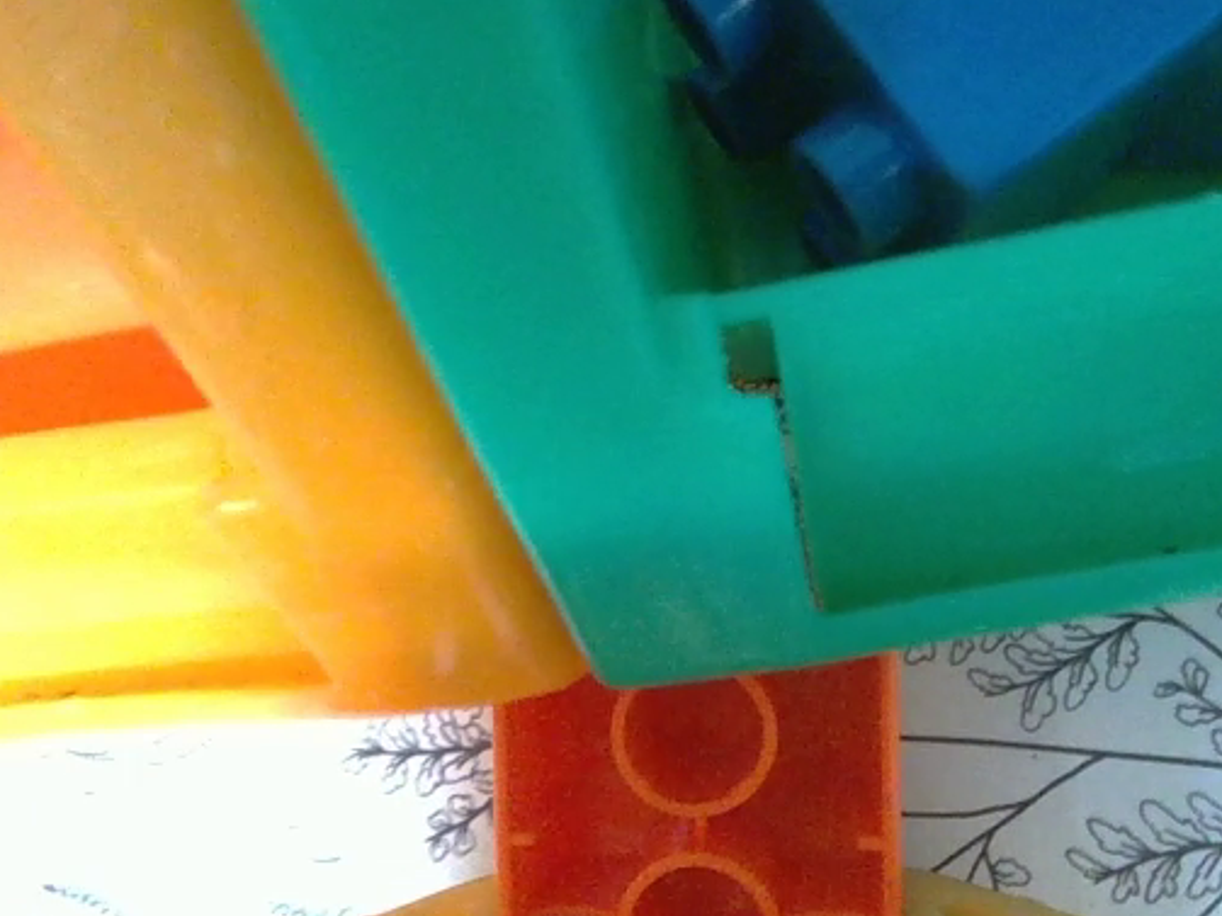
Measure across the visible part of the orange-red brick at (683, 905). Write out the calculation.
Real size ≈ 3.2 cm
Opposite edges: (504, 913), (899, 896)
Apparent size = √((899 − 504)² + (913 − 896)²) = 395 px
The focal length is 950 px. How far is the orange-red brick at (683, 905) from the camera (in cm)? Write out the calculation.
Distance = focal length × real size ÷ apparent size = 950 × 3.2 ÷ 395 = 7.7 cm
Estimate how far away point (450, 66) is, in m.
0.032
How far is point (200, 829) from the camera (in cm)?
10.6
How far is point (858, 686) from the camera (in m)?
0.078
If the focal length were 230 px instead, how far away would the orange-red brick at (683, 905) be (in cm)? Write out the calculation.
Distance = focal length × real size ÷ apparent size = 230 × 3.2 ÷ 395 = 1.9 cm
